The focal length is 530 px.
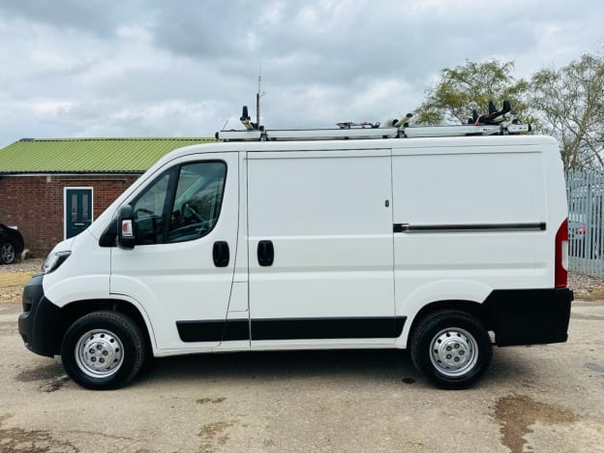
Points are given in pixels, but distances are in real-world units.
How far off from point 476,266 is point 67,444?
3.52 m

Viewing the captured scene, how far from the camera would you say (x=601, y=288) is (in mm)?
10130

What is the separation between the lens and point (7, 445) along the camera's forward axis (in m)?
3.75

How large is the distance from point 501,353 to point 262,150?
357 cm

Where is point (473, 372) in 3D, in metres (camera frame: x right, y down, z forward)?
(1.54, 1.30, 4.70)

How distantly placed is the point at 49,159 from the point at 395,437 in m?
17.9

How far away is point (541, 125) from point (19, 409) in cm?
2815

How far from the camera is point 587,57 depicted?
2626 centimetres

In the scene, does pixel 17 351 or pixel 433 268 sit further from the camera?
pixel 17 351

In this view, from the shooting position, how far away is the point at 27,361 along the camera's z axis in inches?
229

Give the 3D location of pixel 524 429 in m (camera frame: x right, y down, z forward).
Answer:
(1.66, 1.51, 3.92)

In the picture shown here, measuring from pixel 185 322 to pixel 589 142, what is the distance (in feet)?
90.8

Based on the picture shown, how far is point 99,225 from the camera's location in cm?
467

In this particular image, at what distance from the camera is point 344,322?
4.65 meters

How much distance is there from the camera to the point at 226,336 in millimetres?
4655

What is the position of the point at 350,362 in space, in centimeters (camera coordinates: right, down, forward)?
(52, 144, 559)

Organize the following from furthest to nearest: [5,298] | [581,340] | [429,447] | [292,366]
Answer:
[5,298]
[581,340]
[292,366]
[429,447]

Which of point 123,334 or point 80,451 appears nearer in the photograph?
point 80,451

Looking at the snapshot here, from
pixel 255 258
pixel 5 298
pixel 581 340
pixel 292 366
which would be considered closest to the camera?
pixel 255 258

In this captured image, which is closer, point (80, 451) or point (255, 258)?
point (80, 451)

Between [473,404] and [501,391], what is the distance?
0.46 meters

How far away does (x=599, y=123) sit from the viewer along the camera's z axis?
26465mm

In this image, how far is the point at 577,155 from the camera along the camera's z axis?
26.9 m
